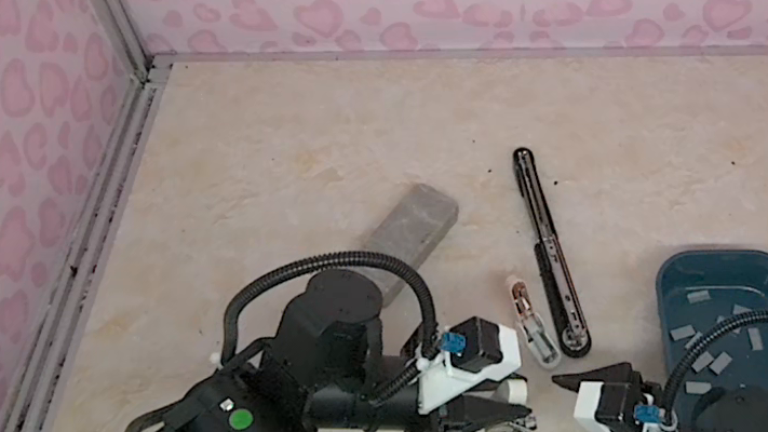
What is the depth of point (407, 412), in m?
0.623
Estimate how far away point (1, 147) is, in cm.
94.7
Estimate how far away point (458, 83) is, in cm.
120.5
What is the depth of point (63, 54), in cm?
107.9
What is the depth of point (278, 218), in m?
1.056
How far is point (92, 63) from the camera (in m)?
1.158
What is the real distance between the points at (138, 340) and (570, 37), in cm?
72.8
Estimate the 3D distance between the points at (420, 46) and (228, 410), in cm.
78.5
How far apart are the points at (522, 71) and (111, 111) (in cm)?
62.1
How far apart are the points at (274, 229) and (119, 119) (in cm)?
36.1
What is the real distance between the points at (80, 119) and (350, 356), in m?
0.733
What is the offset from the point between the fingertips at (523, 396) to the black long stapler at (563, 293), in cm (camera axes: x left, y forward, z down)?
-6.0, 25.8, -3.4
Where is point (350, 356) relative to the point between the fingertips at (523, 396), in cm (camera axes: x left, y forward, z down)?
12.9, -11.0, -6.6
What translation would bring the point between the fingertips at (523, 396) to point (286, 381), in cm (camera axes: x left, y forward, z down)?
17.4, -11.6, -5.0
